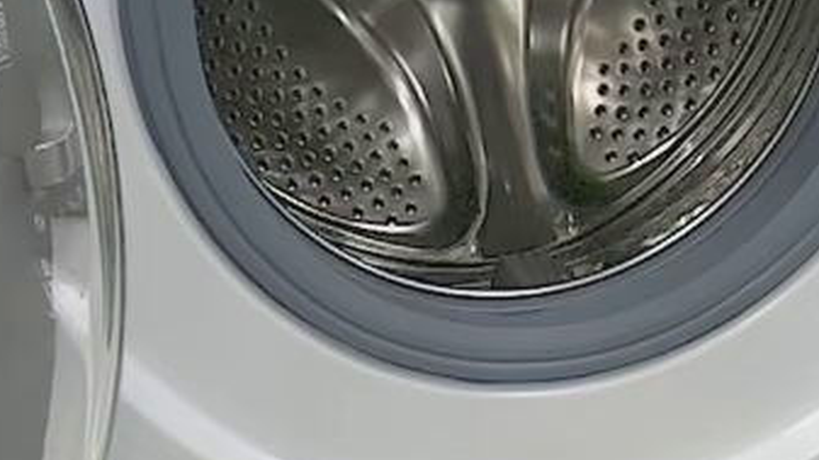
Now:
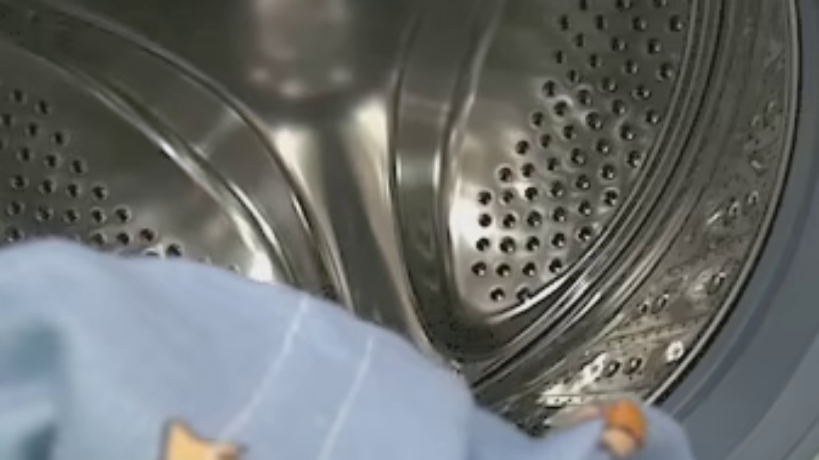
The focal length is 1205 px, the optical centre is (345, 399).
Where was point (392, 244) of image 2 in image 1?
[522, 109]
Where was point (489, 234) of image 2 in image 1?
[606, 102]
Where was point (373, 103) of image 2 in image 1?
out of view
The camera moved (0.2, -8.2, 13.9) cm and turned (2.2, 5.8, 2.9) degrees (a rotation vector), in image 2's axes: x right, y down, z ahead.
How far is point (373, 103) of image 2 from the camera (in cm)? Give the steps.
In image 1: out of view, so can't triangulate
Depth ≈ 61.7 cm
